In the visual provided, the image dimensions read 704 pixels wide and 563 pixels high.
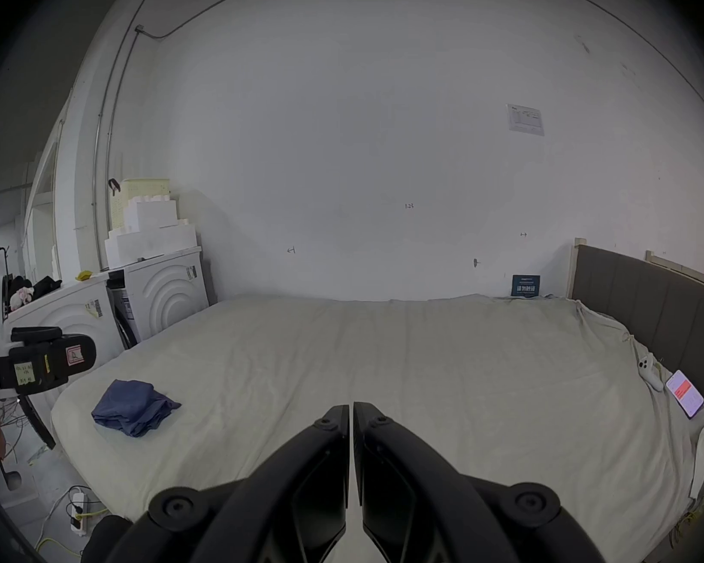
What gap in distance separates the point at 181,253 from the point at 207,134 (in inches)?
32.19

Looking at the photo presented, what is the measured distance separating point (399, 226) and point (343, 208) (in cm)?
29.9

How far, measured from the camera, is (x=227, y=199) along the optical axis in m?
1.341

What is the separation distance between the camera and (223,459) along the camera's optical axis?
0.331 metres

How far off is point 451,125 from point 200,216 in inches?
63.05

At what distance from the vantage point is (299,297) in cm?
138.4

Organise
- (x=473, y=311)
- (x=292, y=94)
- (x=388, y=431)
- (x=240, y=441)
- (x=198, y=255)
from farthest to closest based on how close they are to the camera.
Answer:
(x=198, y=255) → (x=292, y=94) → (x=473, y=311) → (x=240, y=441) → (x=388, y=431)

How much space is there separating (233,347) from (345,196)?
884mm

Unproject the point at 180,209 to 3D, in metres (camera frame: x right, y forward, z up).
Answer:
(-1.220, 1.431, 0.541)

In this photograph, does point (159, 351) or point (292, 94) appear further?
point (292, 94)

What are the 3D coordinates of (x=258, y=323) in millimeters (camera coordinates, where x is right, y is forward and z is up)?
(-391, 961, -170)

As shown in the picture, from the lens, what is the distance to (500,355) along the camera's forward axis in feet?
1.989

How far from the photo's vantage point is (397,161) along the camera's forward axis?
1.116m

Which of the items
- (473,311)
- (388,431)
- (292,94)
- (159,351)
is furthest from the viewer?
(292,94)

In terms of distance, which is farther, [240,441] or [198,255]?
[198,255]

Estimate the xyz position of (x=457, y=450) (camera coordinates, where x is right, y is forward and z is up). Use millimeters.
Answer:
(189, 338, -299)

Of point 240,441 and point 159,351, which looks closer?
point 240,441

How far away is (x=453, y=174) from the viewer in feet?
3.524

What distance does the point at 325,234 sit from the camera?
50.15 inches

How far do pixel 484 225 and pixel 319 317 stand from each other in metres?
0.914

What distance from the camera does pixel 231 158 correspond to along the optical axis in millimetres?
1272

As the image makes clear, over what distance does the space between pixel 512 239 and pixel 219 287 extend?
1797mm

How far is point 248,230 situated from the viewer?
4.463ft
